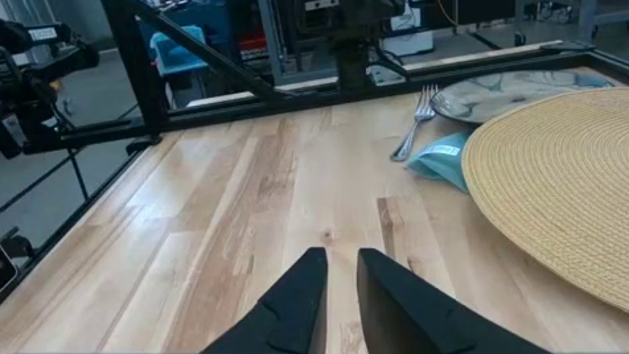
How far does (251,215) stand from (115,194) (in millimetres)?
232

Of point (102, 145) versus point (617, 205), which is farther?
point (102, 145)

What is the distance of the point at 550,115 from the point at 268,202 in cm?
31.7

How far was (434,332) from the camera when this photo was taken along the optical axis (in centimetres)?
6.3

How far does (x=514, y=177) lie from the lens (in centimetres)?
38.1

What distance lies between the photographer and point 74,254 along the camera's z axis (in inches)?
17.56

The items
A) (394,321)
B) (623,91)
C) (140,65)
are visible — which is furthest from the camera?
(140,65)

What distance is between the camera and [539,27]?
4.005 metres

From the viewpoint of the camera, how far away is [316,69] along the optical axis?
9.275 feet

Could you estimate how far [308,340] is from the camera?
60 millimetres

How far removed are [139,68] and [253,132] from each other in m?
0.235

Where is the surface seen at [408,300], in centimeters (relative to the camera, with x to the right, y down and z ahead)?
(1.6, 2.2, 7.4)

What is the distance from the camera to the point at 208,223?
458mm

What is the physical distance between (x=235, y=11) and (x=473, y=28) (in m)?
2.950

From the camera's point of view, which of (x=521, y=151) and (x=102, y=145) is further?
(x=102, y=145)

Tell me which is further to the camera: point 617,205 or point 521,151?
point 521,151

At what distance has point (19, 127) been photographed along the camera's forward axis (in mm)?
805

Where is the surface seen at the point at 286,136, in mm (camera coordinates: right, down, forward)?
(-44, -60, 649)

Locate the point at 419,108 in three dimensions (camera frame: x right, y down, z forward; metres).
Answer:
(0.154, -0.100, 0.641)

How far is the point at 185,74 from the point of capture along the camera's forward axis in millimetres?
2819

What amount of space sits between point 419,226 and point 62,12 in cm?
492.9

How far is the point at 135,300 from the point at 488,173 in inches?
13.01

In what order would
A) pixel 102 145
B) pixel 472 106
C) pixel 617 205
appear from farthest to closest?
pixel 102 145
pixel 472 106
pixel 617 205
